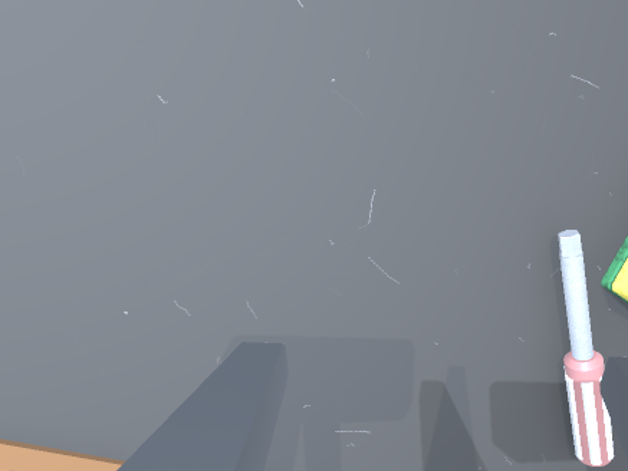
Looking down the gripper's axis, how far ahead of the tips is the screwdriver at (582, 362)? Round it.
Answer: 11 centimeters
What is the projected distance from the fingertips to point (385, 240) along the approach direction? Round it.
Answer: 10 centimeters
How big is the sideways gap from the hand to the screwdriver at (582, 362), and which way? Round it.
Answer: Right: 8 centimeters
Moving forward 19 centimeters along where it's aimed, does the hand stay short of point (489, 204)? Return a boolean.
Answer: False
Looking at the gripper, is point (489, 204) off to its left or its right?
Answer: Right
